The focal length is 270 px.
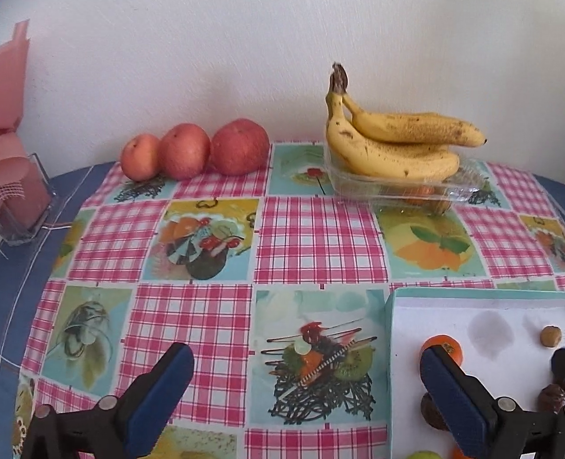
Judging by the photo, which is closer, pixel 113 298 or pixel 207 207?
pixel 113 298

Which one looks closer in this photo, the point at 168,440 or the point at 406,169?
the point at 168,440

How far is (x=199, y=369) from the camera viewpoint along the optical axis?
0.187 meters

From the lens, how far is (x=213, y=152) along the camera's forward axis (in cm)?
32.5

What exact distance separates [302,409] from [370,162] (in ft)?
0.728

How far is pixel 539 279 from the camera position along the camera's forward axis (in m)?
0.205

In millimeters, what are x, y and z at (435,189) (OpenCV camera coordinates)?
(154, -45, 246)

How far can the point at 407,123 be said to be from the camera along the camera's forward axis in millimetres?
259

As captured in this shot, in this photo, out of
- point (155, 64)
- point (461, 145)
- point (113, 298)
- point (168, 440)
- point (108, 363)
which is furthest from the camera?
point (155, 64)

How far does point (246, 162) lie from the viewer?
327mm

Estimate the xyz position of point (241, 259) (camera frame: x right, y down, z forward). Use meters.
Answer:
(-0.039, 0.027, 0.253)

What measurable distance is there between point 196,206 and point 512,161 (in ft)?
1.749

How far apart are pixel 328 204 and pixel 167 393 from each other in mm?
259

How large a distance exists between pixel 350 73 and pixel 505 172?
1.020ft

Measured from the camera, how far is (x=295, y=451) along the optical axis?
142mm

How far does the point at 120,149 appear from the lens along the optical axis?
0.409 m

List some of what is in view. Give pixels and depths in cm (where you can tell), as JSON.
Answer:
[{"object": "tray", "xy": [477, 292], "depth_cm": 18.6}, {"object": "clear holder", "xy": [38, 212]}, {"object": "clear plastic box", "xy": [455, 189]}]

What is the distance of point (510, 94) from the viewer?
28.2 cm
